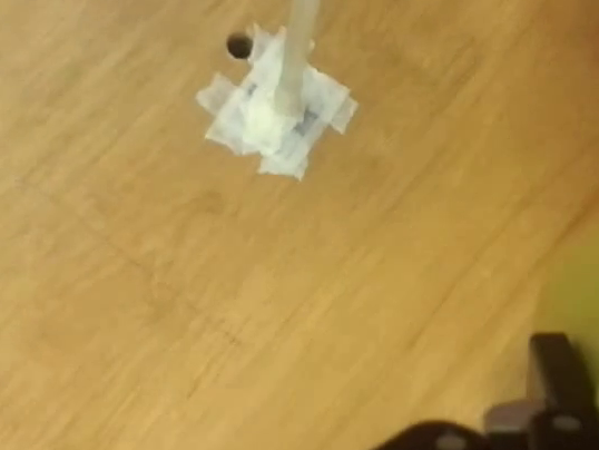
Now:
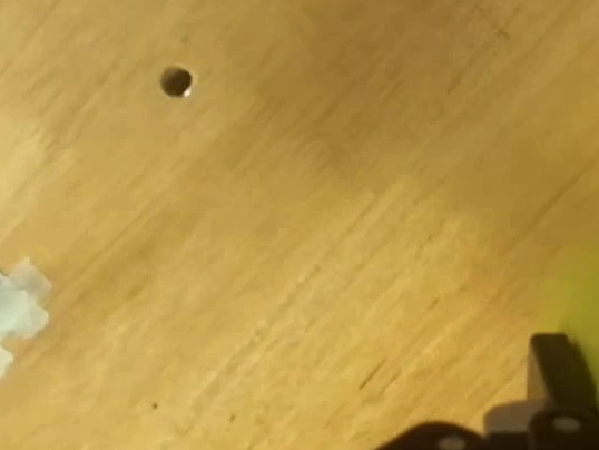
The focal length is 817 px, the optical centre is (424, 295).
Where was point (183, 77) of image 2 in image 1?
out of view
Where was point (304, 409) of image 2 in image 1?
out of view
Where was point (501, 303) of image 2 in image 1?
out of view
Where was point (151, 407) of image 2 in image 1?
out of view
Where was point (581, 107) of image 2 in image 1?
[311, 393]
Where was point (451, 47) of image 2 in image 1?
[187, 353]
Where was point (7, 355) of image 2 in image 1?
out of view
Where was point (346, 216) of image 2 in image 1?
out of view
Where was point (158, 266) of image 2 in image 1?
out of view
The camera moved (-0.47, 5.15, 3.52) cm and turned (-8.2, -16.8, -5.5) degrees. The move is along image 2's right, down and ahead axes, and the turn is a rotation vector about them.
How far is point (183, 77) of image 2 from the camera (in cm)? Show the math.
In image 1: out of view, so can't triangulate
Estimated depth: about 25.2 cm
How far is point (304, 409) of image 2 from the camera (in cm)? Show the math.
In image 1: out of view, so can't triangulate
Estimated depth: about 26.8 cm
